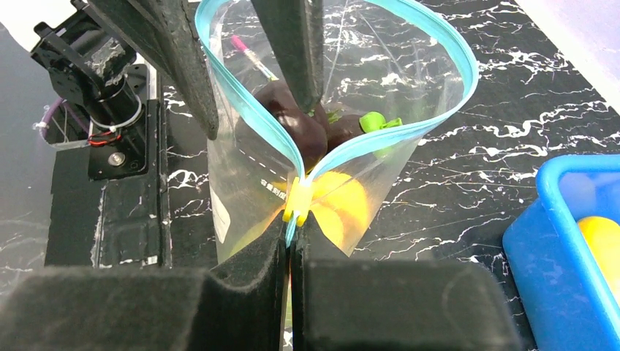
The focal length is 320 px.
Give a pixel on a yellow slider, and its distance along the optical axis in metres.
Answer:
[296,202], 0.125 metres

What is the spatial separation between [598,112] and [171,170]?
2.173 feet

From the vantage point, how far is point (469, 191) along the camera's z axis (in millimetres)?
419

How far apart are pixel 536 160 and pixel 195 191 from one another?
474mm

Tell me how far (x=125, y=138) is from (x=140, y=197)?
3.48 inches

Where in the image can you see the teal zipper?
[469, 76]

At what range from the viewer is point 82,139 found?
0.419 metres

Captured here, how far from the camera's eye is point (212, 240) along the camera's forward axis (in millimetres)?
365

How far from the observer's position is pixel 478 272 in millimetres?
34

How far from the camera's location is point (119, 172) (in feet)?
1.296

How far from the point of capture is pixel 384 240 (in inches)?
14.88

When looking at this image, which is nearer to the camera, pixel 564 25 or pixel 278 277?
pixel 278 277

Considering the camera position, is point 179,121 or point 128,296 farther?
point 179,121

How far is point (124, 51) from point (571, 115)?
0.644 metres

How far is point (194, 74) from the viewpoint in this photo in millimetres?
104

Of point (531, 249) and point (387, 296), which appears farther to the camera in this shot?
point (531, 249)

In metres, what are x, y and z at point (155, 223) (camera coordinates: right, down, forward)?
(-0.183, 0.053, 0.372)

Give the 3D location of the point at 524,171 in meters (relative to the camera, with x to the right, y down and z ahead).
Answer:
(0.301, -0.010, 0.442)

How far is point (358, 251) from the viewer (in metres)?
0.369
